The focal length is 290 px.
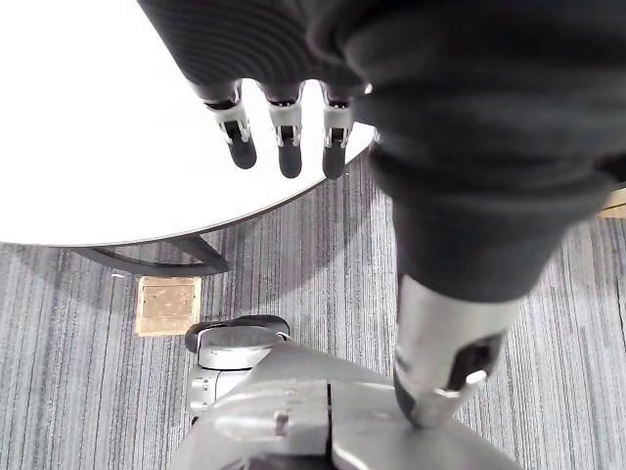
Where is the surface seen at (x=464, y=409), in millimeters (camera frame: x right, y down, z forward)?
(294, 340, 611)

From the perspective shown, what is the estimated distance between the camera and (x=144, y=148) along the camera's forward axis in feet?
0.89

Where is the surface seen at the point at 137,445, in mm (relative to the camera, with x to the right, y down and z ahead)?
(-340, 371, 548)

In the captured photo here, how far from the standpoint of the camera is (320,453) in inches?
4.32

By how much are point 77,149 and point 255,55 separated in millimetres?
272

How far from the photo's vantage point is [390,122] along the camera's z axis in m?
0.06

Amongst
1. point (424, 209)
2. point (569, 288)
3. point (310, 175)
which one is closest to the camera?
point (424, 209)

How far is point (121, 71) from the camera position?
281mm

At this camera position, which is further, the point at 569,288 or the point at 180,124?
the point at 569,288

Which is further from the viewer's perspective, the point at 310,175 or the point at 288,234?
the point at 288,234

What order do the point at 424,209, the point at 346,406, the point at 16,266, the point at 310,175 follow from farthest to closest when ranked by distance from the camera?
the point at 16,266
the point at 310,175
the point at 346,406
the point at 424,209

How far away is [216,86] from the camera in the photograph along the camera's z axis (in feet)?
0.33

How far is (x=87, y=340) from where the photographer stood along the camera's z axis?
0.56 meters

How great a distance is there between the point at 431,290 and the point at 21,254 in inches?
30.88

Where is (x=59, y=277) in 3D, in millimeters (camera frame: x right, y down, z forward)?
(-508, 65, 574)

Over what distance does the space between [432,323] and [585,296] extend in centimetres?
86.3

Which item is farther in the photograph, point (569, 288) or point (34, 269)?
point (569, 288)

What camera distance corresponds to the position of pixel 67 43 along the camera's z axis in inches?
10.83

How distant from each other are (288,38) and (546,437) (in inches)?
33.97

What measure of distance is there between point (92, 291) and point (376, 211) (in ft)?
1.98

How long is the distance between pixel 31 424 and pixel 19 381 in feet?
0.26

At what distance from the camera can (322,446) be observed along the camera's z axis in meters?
0.11

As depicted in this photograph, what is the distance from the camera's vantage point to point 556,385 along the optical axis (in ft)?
2.12
